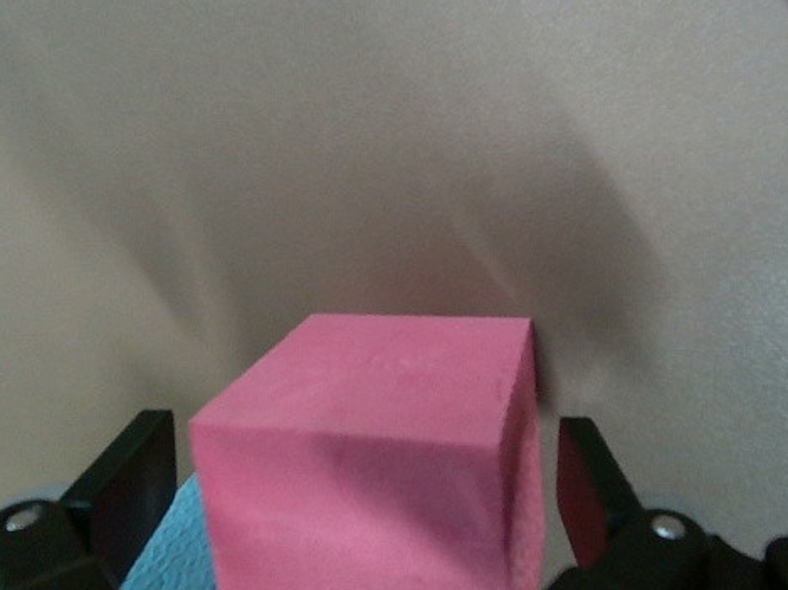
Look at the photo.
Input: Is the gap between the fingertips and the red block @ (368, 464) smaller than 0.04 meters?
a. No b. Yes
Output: a. No
